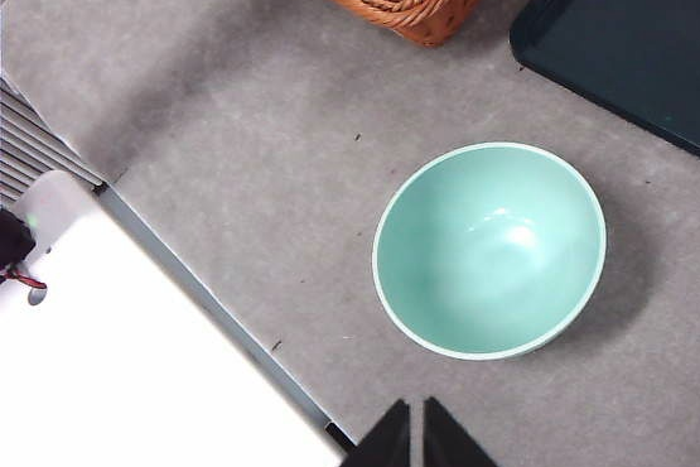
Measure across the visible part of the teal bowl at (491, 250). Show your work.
Physical size ≈ 11.4 cm
Opposite edges: (372, 251), (606, 251)
Apparent size = 606 − 372 = 234 px
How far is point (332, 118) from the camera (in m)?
0.42
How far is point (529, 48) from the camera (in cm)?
38.2
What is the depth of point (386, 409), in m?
0.33
